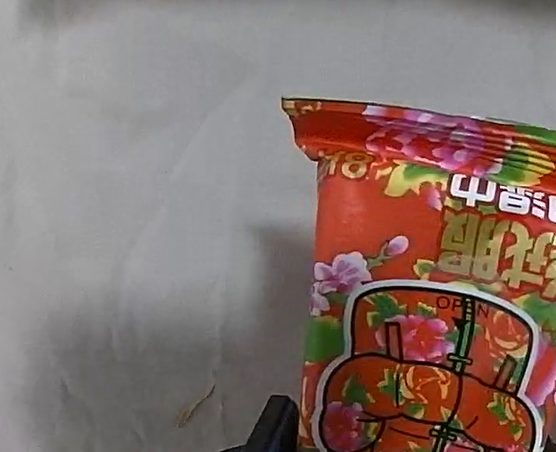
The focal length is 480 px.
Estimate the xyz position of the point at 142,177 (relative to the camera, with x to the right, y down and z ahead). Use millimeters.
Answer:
(-50, -18, 169)

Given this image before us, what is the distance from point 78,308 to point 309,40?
0.424 ft

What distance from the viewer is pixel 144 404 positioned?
167mm

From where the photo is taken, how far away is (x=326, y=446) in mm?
92

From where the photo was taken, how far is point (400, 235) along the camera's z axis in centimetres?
8.7

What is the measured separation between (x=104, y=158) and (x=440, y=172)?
0.431 ft

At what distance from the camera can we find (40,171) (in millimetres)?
178

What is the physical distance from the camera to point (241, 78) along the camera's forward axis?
162 millimetres

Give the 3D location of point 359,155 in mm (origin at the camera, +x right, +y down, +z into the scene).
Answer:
(15, -14, 91)

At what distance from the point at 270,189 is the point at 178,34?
71 mm

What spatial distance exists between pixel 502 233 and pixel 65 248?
15.7 cm

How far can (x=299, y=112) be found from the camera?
0.305 feet

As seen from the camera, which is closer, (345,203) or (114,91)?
(345,203)

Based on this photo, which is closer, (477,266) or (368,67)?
(477,266)

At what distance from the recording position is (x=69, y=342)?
0.175 metres

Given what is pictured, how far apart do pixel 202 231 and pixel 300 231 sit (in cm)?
3.4

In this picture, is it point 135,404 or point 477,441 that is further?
point 135,404

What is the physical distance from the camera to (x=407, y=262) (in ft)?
0.281

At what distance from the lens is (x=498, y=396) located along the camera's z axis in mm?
78

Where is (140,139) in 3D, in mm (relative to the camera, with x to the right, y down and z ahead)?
(-51, -32, 170)

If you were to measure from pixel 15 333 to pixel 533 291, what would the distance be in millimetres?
194
